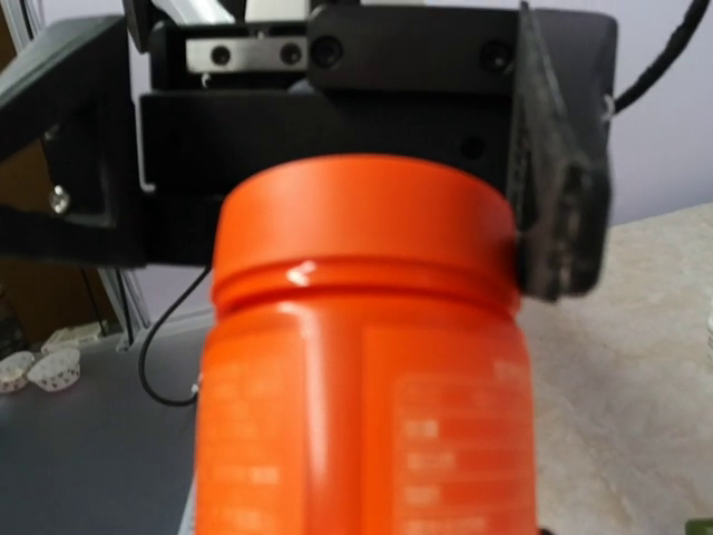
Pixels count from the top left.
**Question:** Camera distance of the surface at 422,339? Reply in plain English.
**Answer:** The surface at 422,339 lies at roughly 66 mm from the camera.

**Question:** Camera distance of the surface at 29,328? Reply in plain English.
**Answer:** The surface at 29,328 lies at roughly 838 mm from the camera.

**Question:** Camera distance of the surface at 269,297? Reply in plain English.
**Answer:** The surface at 269,297 lies at roughly 72 mm from the camera.

